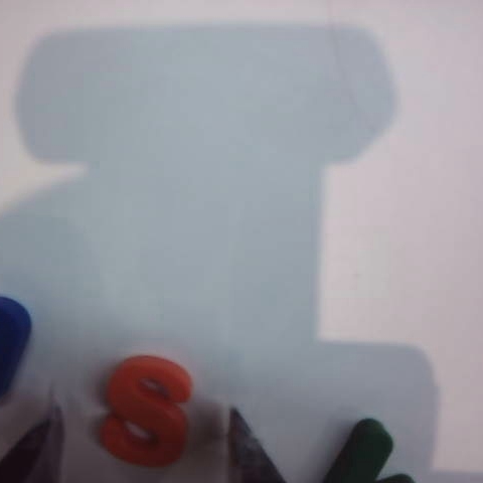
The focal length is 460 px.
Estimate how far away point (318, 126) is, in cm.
9.9
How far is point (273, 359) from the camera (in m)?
0.103
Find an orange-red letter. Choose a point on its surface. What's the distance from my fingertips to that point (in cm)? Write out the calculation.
Where the fingertips would meet: pixel (143, 418), depth ≈ 9.6 cm
Orange-red letter: pixel (147, 382), depth ≈ 10.4 cm
Ahead = object depth - fingertip depth = 10.4 - 9.6 = 0.8 cm
Right of the fingertips ≈ 0.0 cm
Down from the fingertips ≈ -0.5 cm
Total distance = √(ahead² + right² + down²) = √(0.8² + 0.0² + (-0.5)²) = 0.9 cm
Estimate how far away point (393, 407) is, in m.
0.102
